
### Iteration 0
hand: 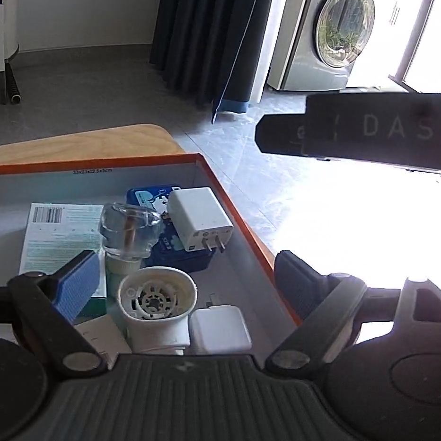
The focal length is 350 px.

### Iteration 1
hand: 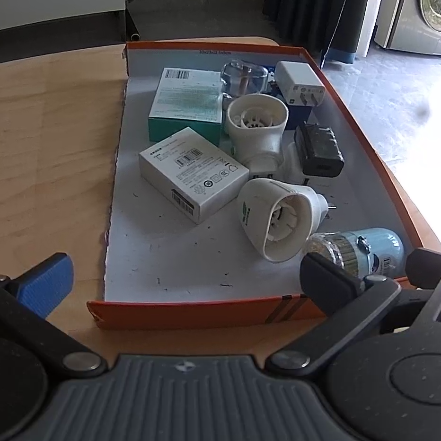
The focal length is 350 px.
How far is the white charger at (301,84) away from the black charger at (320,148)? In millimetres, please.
85 millimetres.
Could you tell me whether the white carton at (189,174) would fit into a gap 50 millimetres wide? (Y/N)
N.
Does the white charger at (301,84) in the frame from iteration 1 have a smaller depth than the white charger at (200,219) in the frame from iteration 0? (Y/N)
N.
